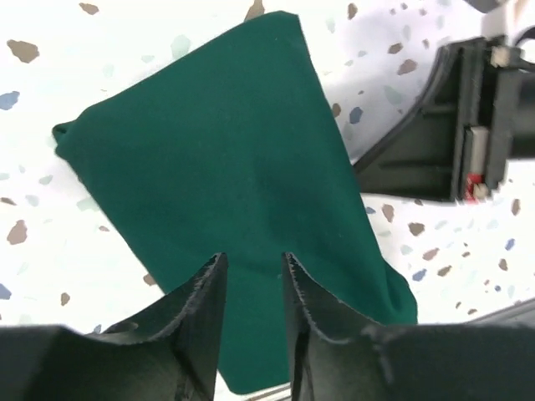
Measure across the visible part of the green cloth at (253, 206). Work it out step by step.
Physical size ≈ 19.1 cm
Edges: (139, 259), (349, 163)
Apparent size = √((349 - 139)² + (259 - 163)²) = 231 px
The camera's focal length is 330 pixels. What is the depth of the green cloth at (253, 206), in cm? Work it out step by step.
Distance = focal length × physical size / apparent size = 330 × 19.1 / 231 = 27.3 cm
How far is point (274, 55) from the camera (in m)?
0.245
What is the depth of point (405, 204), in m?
0.335
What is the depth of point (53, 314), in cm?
28.3
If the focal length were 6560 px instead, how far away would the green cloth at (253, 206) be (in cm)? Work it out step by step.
Distance = focal length × physical size / apparent size = 6560 × 19.1 / 231 = 542.4 cm
